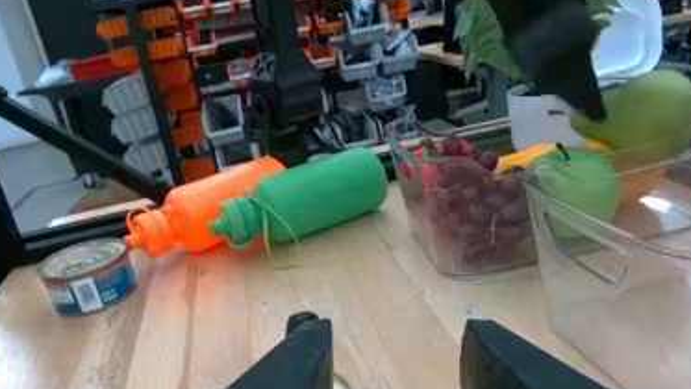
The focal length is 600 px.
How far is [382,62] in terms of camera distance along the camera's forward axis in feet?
7.544

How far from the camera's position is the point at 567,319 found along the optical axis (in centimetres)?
38.5

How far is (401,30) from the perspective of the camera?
2.329 metres

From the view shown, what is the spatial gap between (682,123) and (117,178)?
590 millimetres

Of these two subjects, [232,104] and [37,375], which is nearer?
[37,375]

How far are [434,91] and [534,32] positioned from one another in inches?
114.25

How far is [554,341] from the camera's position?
39.3 cm

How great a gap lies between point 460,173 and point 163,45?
240.1cm

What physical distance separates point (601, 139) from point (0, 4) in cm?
509.2

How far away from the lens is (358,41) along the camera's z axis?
2.293 metres

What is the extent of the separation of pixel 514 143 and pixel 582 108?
293 mm

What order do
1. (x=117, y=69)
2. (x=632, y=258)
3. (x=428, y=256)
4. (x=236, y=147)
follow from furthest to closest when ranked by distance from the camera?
1. (x=117, y=69)
2. (x=236, y=147)
3. (x=428, y=256)
4. (x=632, y=258)

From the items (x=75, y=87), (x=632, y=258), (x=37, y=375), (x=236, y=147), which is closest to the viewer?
(x=632, y=258)

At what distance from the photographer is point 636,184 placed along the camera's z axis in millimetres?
499

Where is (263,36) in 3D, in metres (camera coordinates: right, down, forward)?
(-0.092, -0.176, 0.686)

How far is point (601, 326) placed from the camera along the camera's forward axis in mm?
352

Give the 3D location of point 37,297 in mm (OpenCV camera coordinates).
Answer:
(-323, 108, 618)

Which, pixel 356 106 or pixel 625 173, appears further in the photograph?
pixel 356 106

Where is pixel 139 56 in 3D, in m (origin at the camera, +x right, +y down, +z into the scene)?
(-0.893, -0.595, 2.637)

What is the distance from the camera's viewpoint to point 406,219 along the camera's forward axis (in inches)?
25.37

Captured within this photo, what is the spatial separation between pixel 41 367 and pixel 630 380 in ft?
1.437

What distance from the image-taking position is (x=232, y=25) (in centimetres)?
267.2
